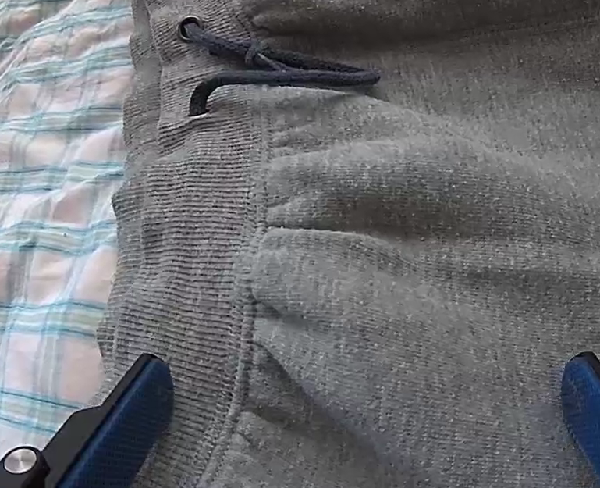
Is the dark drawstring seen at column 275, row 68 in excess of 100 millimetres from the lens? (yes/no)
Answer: yes
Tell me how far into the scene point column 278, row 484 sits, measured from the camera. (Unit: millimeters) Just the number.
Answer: 106
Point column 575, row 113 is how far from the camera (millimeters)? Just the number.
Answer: 139
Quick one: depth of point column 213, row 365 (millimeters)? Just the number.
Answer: 117
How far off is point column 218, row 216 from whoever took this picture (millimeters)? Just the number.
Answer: 134
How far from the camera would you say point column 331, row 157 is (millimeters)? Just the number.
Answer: 130
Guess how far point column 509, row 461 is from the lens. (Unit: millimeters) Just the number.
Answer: 94
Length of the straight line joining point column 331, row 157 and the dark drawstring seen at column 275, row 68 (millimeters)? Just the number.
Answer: 54
